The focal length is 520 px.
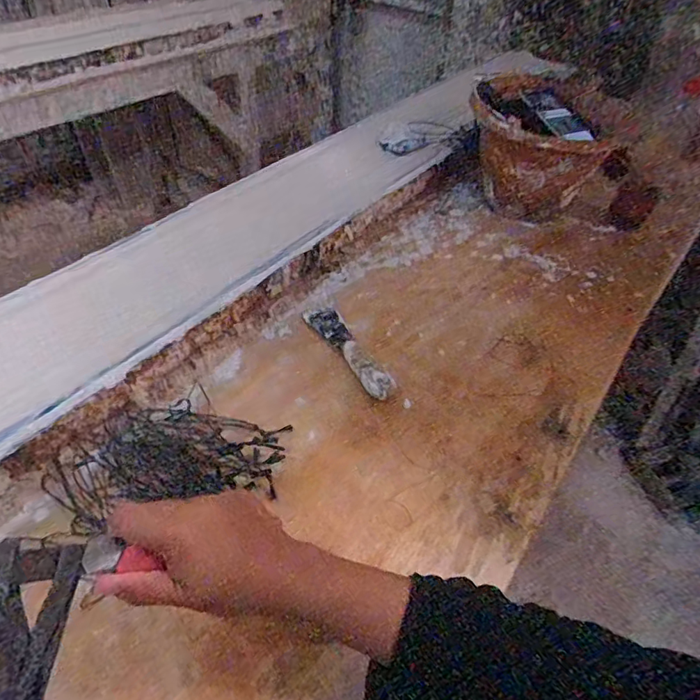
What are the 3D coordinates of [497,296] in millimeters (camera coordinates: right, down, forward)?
(200, -73, 709)

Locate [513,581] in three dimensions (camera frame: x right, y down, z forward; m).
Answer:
(0.139, 0.196, 0.442)

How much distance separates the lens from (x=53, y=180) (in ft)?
6.962

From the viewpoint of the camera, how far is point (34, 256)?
7.090ft

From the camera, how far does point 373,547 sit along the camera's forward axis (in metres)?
0.451

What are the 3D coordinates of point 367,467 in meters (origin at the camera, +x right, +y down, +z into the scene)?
(0.017, 0.116, 0.510)

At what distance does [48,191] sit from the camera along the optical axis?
2127mm

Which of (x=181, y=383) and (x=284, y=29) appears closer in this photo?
(x=181, y=383)

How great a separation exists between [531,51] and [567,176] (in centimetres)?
81.3

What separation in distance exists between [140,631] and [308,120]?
210.6 cm

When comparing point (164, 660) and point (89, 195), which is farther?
point (89, 195)

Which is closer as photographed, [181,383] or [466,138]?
[181,383]

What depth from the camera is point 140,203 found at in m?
2.268

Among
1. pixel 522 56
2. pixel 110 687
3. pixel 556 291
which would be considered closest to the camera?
pixel 110 687

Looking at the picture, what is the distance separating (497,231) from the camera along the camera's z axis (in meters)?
0.814

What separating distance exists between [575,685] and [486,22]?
1.658m

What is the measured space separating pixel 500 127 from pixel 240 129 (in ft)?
4.360

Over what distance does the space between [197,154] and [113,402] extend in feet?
6.411

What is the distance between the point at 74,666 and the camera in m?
0.379

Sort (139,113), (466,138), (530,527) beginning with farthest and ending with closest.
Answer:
(139,113) > (466,138) > (530,527)

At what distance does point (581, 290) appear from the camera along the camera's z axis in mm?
737

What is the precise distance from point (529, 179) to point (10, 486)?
2.498 ft

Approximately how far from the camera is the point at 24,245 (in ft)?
7.007
